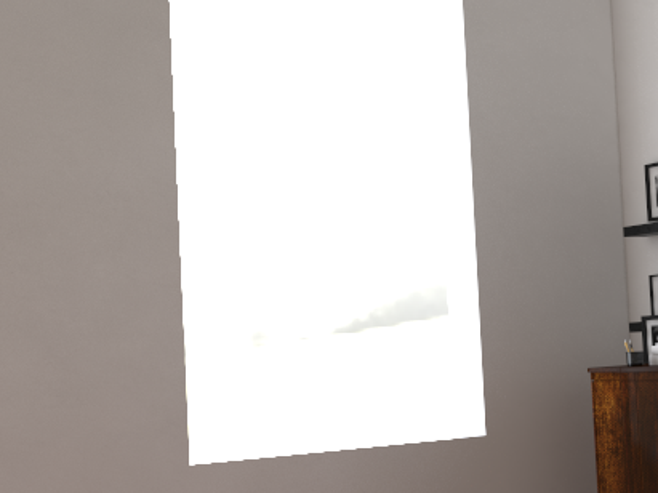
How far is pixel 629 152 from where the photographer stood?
25.8 feet

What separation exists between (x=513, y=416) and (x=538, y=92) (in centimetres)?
178

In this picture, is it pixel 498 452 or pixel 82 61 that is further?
pixel 498 452

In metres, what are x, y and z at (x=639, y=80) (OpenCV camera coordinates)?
(1.72, -0.92, 7.77)

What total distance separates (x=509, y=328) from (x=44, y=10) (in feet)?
9.31

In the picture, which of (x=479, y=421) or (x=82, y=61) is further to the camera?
(x=479, y=421)

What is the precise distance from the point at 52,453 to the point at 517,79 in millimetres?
3153

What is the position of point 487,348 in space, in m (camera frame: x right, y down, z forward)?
(0.83, 0.53, 7.40)

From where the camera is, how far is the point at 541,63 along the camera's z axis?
7731 mm

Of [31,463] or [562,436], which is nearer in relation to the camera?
[31,463]

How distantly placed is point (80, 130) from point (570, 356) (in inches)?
114

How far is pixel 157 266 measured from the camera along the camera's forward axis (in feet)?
21.7

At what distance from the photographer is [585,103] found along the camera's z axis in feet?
25.7

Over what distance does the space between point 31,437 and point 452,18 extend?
3114mm

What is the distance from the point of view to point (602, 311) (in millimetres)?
7783

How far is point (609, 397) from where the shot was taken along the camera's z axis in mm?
7027

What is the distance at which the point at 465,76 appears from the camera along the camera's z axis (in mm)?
7502

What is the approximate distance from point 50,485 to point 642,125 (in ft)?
12.1

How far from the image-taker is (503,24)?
7.63 meters

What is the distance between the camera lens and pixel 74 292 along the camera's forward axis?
6.42 metres

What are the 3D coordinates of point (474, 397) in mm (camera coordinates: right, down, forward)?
(768, 798, 7441)
